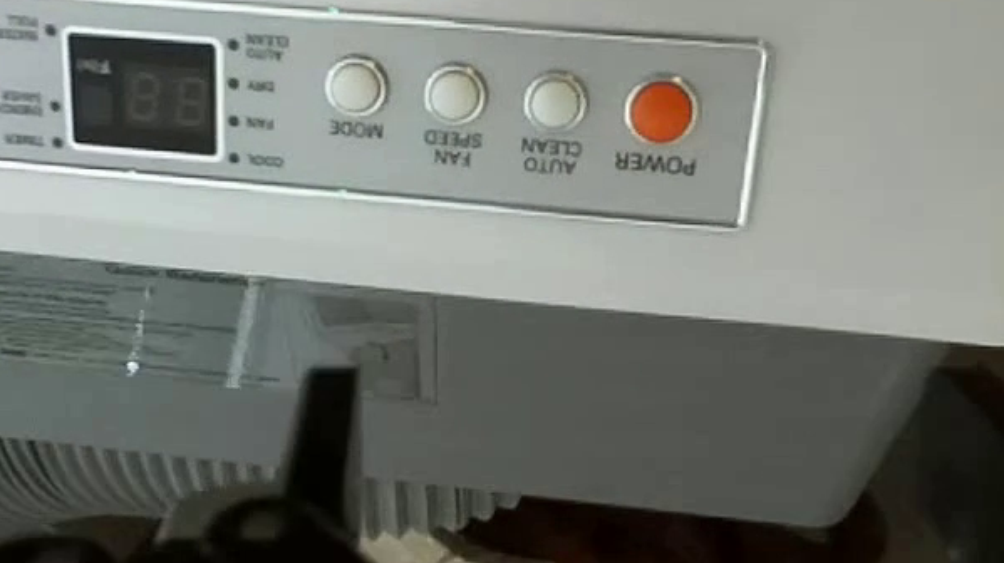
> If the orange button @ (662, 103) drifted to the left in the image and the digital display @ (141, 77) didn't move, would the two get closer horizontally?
yes
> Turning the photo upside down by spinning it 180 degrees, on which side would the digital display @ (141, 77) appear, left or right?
right
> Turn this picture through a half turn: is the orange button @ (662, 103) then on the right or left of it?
left
